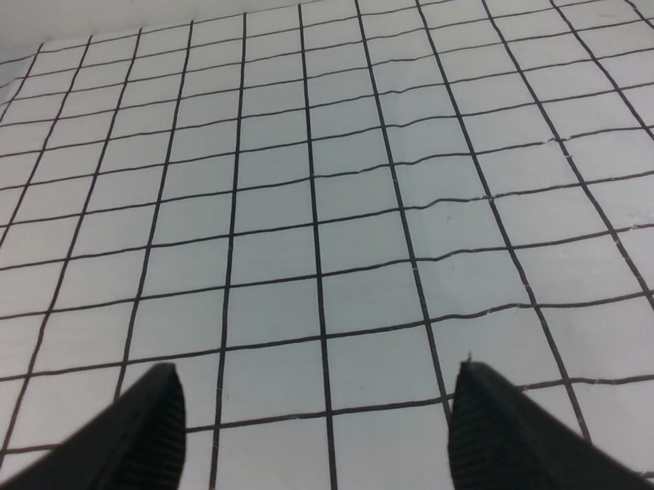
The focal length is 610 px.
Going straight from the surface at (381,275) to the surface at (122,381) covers 13.2 centimetres.
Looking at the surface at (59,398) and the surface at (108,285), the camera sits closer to the surface at (59,398).
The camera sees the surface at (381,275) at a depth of 30.5 centimetres.
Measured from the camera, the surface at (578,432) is 23.7 centimetres away.
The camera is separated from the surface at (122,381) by 28.0 centimetres.
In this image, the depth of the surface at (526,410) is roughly 9.6 centimetres.
